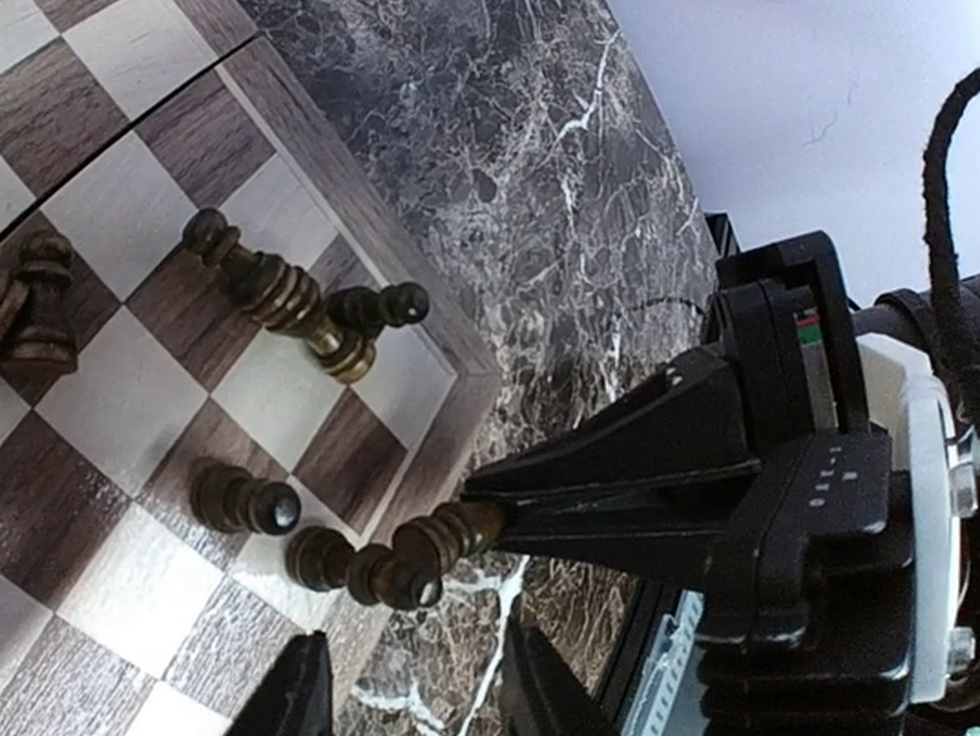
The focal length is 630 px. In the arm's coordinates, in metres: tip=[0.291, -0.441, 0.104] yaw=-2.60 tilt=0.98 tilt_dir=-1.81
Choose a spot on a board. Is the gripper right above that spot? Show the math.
Board: at (112, 629)
Spot straight below the gripper: (225, 597)
Offset right in the image: about -0.029 m
Offset up in the image: about -0.005 m
Image right, in the arm's axes = (cos(yaw), sin(yaw)) = (cos(-2.60), sin(-2.60)) = (-0.857, -0.516)
Image up, in the arm's axes = (-sin(yaw), cos(yaw)) = (0.516, -0.857)
Move = offset right * image right + offset up * image up = -0.029 * (-0.857, -0.516) + (-0.005) * (0.516, -0.857) = (0.022, 0.019) m
New position = tip + move = (0.291, -0.441) + (0.022, 0.019) = (0.313, -0.422) m
Distance to move = sqrt(0.022^2 + 0.019^2) = 0.029 m
Lined up (within 0.02 m)? 0.029 >= 0.02, so no
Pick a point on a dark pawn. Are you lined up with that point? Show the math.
Dark pawn: at (42, 342)
Spot straight below the gripper: (225, 597)
Offset right in the image: about -0.048 m
Offset up in the image: about 0.054 m
Image right, in the arm's axes = (cos(yaw), sin(yaw)) = (cos(-2.60), sin(-2.60)) = (-0.857, -0.516)
Image up, in the arm's axes = (-sin(yaw), cos(yaw)) = (0.516, -0.857)
Move = offset right * image right + offset up * image up = -0.048 * (-0.857, -0.516) + 0.054 * (0.516, -0.857) = (0.069, -0.022) m
New position = tip + move = (0.291, -0.441) + (0.069, -0.022) = (0.360, -0.463) m
Distance to move = sqrt(0.069^2 + (-0.022)^2) = 0.072 m
Lined up (within 0.02 m)? 0.072 >= 0.02, so no
